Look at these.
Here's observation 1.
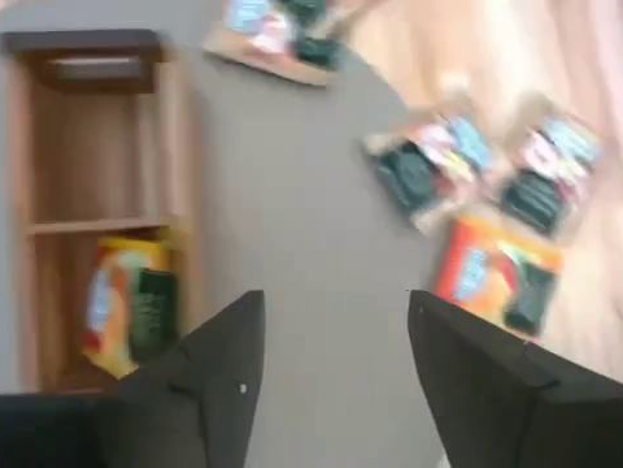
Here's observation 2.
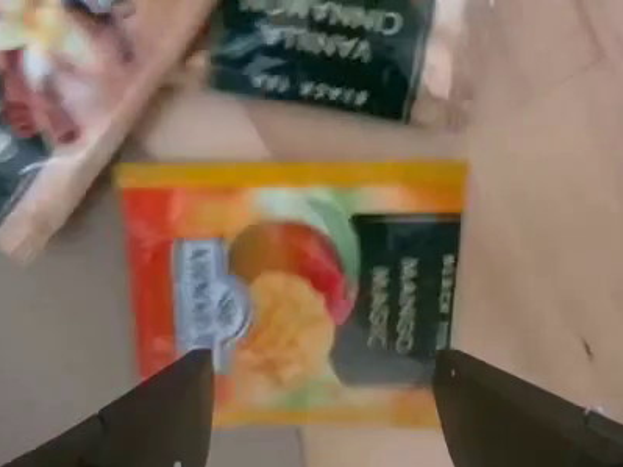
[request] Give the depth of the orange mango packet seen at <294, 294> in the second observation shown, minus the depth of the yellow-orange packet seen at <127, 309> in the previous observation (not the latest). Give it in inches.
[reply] -3.2 inches.
